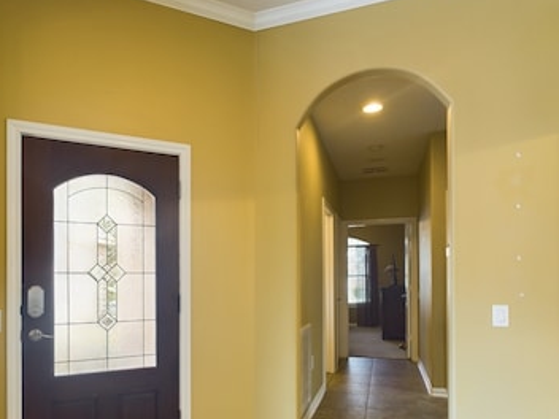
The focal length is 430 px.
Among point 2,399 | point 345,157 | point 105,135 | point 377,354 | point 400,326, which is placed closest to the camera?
point 2,399

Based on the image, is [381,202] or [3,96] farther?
[381,202]

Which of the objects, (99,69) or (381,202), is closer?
(99,69)

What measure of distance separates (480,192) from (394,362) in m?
4.35

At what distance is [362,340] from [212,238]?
6681 mm

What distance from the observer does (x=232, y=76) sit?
3.12 metres

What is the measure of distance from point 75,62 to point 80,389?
76.8 inches

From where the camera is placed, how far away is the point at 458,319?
2.66 meters

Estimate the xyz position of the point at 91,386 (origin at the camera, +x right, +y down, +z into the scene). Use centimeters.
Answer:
(-113, 106, 233)

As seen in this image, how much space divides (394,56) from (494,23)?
1.84 feet

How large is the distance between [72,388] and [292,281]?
156cm

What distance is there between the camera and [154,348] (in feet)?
8.44

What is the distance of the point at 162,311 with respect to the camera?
8.62 ft

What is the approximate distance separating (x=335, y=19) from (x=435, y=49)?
0.68 metres

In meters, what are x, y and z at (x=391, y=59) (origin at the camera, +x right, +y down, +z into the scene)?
(0.69, -0.93, 2.98)

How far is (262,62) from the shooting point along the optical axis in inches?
126

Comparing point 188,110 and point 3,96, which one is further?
point 188,110

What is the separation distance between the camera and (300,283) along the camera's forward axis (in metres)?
3.24

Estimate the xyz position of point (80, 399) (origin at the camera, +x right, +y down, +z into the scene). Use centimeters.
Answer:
(-119, 113, 228)

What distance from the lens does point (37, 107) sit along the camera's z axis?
7.88 ft

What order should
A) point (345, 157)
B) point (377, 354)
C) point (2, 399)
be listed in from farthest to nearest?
point (377, 354)
point (345, 157)
point (2, 399)

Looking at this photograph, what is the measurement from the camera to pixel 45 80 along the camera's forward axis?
245cm

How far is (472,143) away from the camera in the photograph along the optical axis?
9.14ft
